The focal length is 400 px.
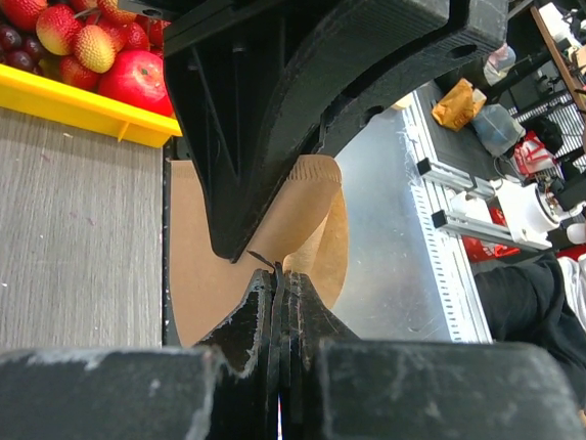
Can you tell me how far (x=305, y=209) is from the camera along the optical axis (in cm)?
13.4

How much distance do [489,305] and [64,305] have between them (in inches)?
33.34

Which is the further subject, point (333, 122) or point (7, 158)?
point (7, 158)

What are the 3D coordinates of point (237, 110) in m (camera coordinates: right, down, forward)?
(-0.019, -0.037, 0.136)

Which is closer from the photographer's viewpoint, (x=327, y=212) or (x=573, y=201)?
(x=327, y=212)

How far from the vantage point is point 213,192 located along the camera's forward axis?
0.513ft

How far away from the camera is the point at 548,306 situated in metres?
0.94

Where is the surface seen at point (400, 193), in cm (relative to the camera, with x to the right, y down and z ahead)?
(19.0, -4.6, 71.3)

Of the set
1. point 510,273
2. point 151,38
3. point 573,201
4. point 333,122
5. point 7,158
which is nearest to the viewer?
point 333,122

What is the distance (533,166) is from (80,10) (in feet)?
12.61

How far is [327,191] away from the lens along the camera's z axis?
13.0 centimetres

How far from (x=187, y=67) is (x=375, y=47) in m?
0.08

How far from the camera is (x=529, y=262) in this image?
1033mm

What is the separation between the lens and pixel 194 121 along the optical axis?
5.89 inches

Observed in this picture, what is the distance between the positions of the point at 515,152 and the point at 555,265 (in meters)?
2.91

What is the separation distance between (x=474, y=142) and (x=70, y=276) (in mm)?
3427

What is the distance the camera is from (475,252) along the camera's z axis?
2344 mm

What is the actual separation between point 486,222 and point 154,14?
0.82m

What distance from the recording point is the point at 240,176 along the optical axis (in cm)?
14.0

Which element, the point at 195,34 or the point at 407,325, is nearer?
the point at 195,34

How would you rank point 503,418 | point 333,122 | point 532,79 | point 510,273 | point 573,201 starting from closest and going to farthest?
point 503,418
point 333,122
point 573,201
point 510,273
point 532,79

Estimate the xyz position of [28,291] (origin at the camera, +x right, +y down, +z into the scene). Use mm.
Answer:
(-216, 58, 322)

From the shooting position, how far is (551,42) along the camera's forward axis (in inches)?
91.34
